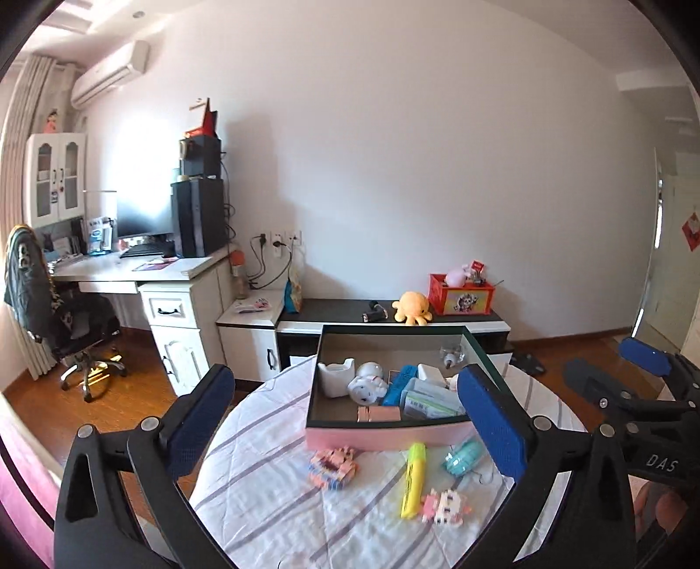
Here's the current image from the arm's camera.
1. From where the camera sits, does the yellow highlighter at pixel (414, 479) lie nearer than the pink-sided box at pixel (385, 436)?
Yes
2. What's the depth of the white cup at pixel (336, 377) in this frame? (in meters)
Around 0.373 meters
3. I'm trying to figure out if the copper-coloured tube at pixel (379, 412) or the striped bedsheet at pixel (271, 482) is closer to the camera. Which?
The striped bedsheet
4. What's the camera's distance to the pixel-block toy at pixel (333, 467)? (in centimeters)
Around 25.4 centimeters
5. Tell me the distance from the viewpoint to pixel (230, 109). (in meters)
Around 1.190 meters
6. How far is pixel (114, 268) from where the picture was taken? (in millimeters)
Around 1040 millimeters
